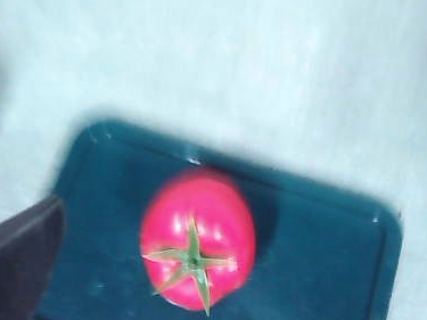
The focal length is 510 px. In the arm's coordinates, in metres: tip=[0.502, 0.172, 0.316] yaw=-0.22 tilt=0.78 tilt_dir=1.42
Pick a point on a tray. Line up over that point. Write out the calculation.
Tray: at (334, 272)
Going straight down, the gripper lands at: (277, 279)
Gap right in the image: about 0.042 m
Gap up in the image: about 0.005 m
Image right, in the arm's axes = (cos(yaw), sin(yaw)) = (cos(-0.22), sin(-0.22)) = (0.976, -0.218)
Image up, in the arm's axes = (-sin(yaw), cos(yaw)) = (0.218, 0.976)
Move = gap right * image right + gap up * image up = 0.042 * (0.976, -0.218) + 0.005 * (0.218, 0.976) = (0.042, -0.004) m
Goal = tip + move = (0.502, 0.172) + (0.042, -0.004) = (0.544, 0.168) m
Distance to move = sqrt(0.042^2 + (-0.004)^2) = 0.042 m
Lined up already (within 0.02 m)? 0.042 >= 0.02, so no
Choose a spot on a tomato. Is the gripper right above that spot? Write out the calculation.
Tomato: at (198, 239)
Going straight down, the gripper lands at: (277, 279)
Gap right in the image: about -0.048 m
Gap up in the image: about 0.020 m
Image right, in the arm's axes = (cos(yaw), sin(yaw)) = (cos(-0.22), sin(-0.22)) = (0.976, -0.218)
Image up, in the arm's axes = (-sin(yaw), cos(yaw)) = (0.218, 0.976)
Move = gap right * image right + gap up * image up = -0.048 * (0.976, -0.218) + 0.020 * (0.218, 0.976) = (-0.042, 0.030) m
Goal = tip + move = (0.502, 0.172) + (-0.042, 0.030) = (0.460, 0.202) m
Distance to move = sqrt((-0.042)^2 + 0.030^2) = 0.052 m
Lined up (within 0.02 m)? 0.052 >= 0.02, so no
